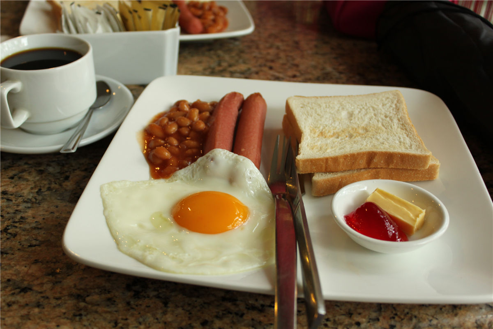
larger by longest dimension, the white ceramic bowl at (402, 191) vs the yellow butter at (399, 210) ... the white ceramic bowl
the sausage at (251, 128)_width ... 0.021 meters
which nearer the fried egg at (195, 217) or the teaspoon at (85, 121) ... the fried egg
distant one of the yellow butter at (399, 210), the sausage at (251, 128) ... the sausage
